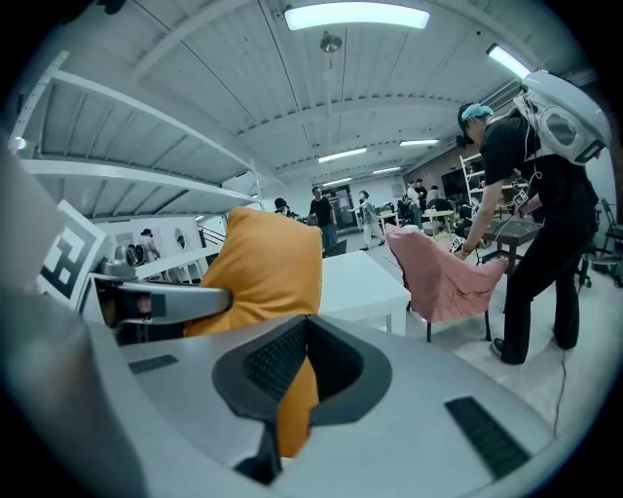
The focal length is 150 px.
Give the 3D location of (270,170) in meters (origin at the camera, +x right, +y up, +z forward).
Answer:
(-1.103, 2.066, 3.714)

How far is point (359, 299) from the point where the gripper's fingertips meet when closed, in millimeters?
357

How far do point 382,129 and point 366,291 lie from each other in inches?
159.23

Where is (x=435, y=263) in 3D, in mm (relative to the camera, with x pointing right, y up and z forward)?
(610, -84, 587)

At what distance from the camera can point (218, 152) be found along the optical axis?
105.2 centimetres

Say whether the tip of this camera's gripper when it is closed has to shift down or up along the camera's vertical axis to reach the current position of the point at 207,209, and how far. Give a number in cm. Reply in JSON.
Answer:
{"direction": "up", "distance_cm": 43.5}

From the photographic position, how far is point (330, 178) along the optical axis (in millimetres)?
4522

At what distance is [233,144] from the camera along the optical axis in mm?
2022

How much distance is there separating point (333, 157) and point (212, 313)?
149.45 inches

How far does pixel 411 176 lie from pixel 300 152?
4.119 meters

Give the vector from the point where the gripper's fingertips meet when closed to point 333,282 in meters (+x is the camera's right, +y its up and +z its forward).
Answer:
(0.100, -0.095, 0.470)

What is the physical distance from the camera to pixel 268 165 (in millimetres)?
3615

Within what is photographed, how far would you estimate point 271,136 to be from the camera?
2.433 m

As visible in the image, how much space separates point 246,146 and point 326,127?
1.650m

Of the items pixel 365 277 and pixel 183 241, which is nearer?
pixel 365 277

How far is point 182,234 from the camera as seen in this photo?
3.092m

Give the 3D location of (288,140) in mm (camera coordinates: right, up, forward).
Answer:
(-461, 2243, 2725)

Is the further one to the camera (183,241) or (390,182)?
(390,182)

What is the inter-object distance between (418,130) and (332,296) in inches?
190.25

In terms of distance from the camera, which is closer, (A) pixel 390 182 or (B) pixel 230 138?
(B) pixel 230 138

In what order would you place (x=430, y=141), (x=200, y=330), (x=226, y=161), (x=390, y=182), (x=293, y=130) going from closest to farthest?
(x=200, y=330)
(x=226, y=161)
(x=293, y=130)
(x=430, y=141)
(x=390, y=182)

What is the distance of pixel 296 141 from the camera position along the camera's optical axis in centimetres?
283.2

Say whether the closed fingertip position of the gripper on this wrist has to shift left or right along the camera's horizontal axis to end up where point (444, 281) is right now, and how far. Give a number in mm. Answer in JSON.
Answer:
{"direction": "right", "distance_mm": 692}

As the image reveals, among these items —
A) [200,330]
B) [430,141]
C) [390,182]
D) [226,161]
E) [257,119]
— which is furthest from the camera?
[390,182]

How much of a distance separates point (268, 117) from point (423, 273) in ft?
9.328

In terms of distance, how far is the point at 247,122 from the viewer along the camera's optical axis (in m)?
1.851

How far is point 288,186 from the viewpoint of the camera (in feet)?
15.065
